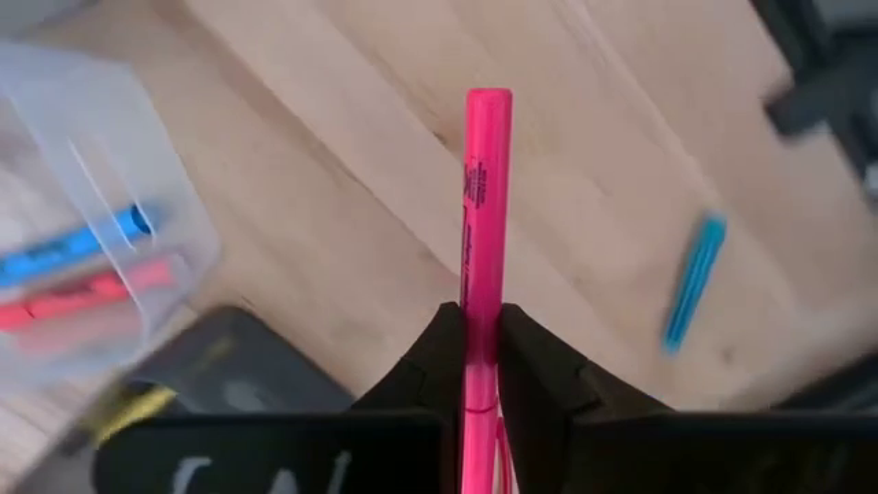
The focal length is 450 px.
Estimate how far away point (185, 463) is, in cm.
3.7
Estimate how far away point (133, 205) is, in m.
0.239
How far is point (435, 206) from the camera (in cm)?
24.7
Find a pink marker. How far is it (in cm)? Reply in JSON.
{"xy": [489, 102], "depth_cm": 8.8}
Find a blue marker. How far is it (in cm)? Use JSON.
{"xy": [711, 235], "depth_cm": 24.6}
